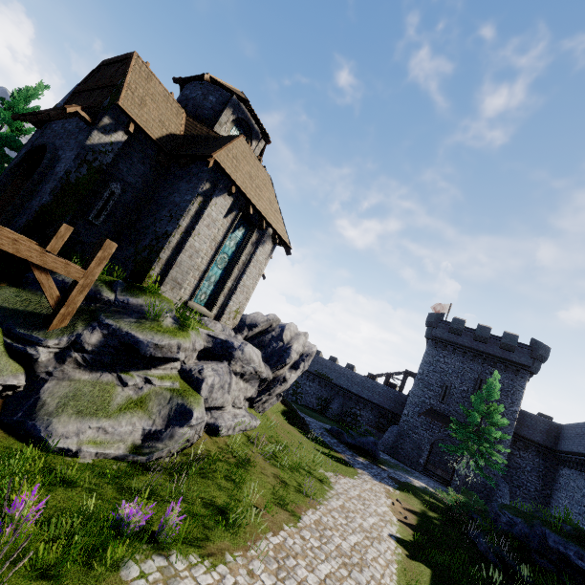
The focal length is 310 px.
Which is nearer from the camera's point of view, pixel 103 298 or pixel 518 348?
pixel 103 298

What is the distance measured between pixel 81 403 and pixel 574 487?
35.2 meters

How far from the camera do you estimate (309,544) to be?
8.65m

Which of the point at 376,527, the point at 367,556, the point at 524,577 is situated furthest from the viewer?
the point at 524,577

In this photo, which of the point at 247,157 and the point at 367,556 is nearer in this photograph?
the point at 367,556

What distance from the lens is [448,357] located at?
35.1 m

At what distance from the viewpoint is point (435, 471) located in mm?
33055

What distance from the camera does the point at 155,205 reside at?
13185 mm

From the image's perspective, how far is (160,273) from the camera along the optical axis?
1188 cm

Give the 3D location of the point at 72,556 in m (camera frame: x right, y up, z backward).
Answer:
(-3.50, -4.19, -4.94)

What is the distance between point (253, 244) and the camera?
15.7m

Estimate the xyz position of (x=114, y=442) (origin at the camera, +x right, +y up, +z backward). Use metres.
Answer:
(-4.68, -3.92, -8.11)

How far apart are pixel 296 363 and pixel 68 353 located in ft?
38.6

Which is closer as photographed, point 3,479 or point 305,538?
point 3,479

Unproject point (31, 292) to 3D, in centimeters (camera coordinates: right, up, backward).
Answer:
(-742, 2, -871)

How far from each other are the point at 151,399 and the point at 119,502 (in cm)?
290

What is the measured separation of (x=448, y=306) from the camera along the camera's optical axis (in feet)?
140

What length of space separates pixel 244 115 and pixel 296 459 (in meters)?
18.8

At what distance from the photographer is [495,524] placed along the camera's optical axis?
1682 cm

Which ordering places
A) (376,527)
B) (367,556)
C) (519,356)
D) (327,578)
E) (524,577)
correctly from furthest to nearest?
1. (519,356)
2. (524,577)
3. (376,527)
4. (367,556)
5. (327,578)

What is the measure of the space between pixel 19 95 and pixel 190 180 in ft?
56.2

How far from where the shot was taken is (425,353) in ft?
119

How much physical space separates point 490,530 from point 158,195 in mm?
23635
